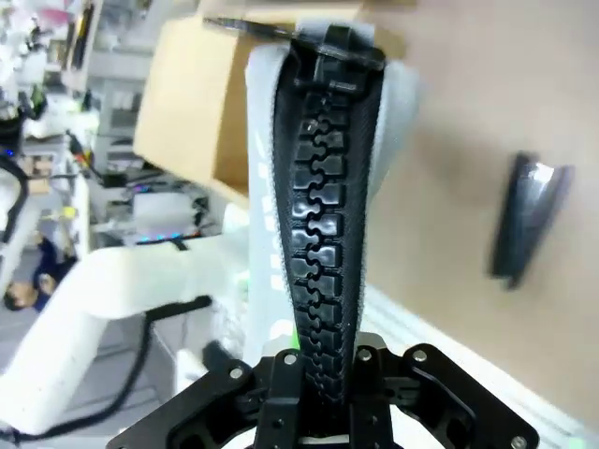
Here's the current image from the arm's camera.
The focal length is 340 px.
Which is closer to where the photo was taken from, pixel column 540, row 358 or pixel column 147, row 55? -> Pixel column 540, row 358 sits closer.
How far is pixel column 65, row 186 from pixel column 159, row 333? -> The distance is about 1.67 meters.
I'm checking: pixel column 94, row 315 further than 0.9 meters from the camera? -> no
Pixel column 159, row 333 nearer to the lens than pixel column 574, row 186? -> no
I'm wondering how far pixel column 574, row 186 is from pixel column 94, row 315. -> About 0.63 meters, straight-line.
